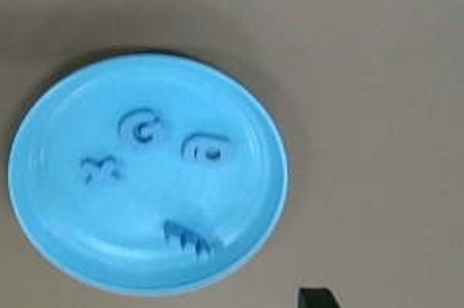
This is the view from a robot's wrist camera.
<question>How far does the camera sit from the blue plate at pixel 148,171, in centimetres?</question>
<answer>46cm</answer>
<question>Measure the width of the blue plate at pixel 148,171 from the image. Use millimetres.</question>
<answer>197mm</answer>
